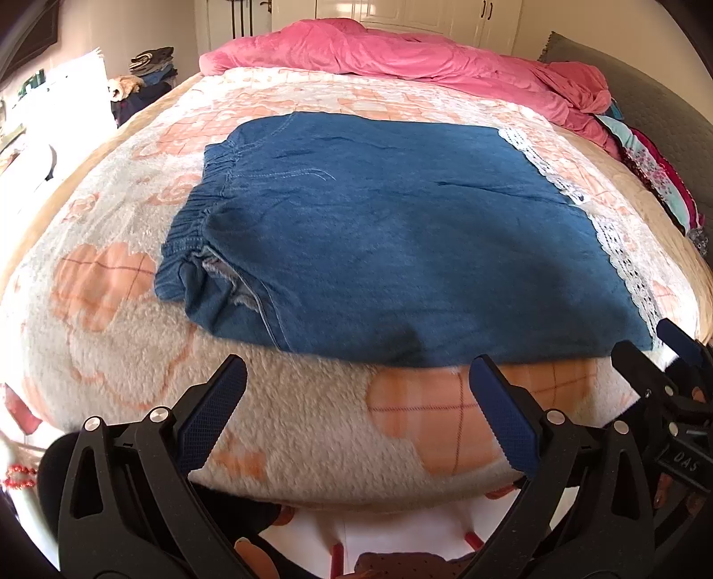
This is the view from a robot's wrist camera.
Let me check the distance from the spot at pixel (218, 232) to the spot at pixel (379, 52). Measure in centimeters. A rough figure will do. about 75 cm
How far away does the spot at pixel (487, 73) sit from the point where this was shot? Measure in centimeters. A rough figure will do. about 60 cm
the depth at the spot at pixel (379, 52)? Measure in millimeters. about 565 mm
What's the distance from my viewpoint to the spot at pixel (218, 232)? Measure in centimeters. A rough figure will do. about 16 cm
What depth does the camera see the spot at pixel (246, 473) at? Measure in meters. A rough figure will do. about 0.11 m
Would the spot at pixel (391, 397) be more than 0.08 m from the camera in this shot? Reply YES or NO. YES
